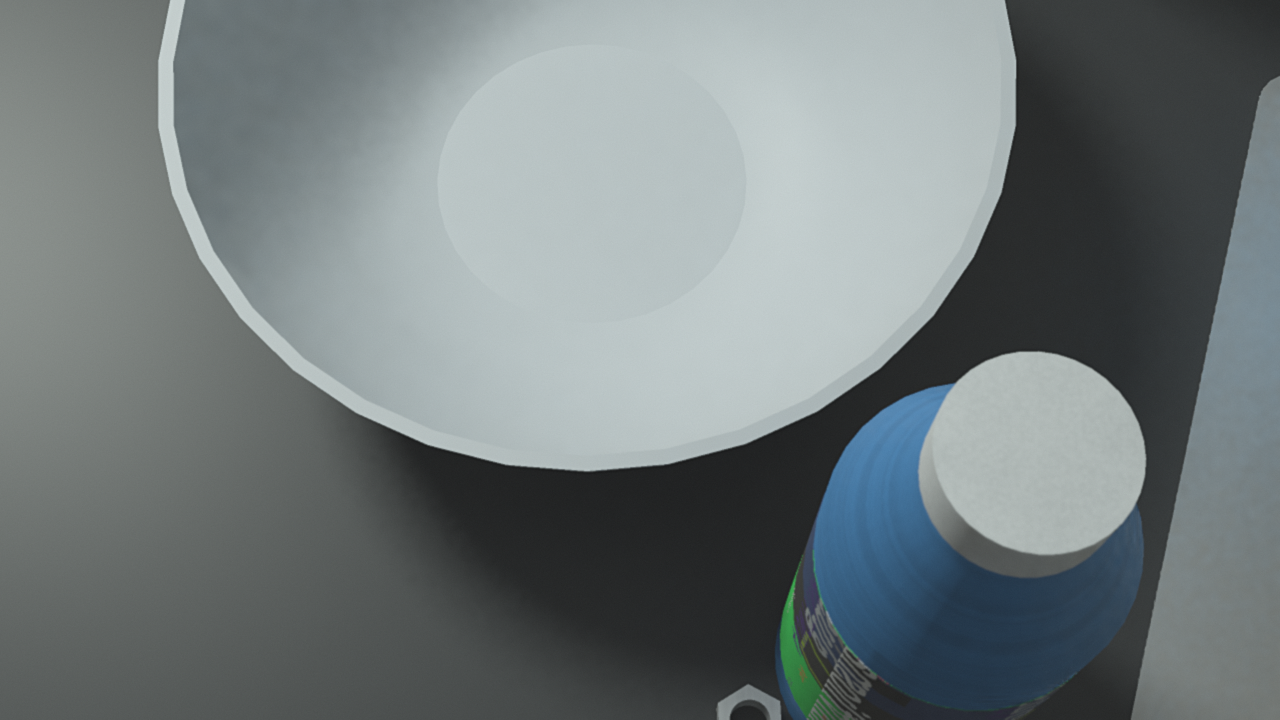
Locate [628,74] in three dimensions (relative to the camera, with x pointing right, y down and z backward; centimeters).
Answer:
(-0.3, -6.7, -44.1)

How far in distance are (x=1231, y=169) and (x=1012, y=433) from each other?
0.202 metres

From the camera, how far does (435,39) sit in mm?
438

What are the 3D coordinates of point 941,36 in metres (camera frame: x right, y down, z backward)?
(0.065, -0.070, -0.403)

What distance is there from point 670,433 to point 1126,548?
11.4cm

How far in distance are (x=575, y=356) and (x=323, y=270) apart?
0.191 ft

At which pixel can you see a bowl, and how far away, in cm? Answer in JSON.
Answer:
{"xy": [586, 204], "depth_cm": 42.9}

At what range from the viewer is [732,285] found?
0.421m

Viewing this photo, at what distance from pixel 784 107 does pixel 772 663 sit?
0.129m

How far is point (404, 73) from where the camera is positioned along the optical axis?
1.428 feet

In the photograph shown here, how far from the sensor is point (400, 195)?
0.427 metres

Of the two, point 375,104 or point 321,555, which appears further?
point 375,104

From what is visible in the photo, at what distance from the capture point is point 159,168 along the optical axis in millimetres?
436

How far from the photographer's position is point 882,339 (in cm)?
36.4

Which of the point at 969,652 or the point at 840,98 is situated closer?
the point at 969,652

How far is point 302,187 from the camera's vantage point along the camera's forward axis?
16.18 inches

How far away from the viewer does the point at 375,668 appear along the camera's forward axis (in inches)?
15.54
